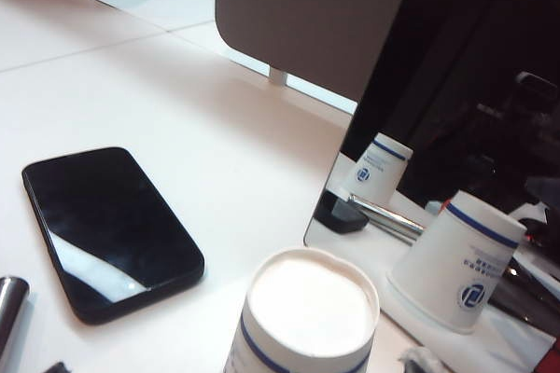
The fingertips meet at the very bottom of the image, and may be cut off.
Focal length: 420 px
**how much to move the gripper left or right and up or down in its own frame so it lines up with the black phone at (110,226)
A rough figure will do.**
It's 108 mm to the left and 82 mm down.

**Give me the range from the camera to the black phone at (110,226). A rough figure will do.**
It's 286 mm away.

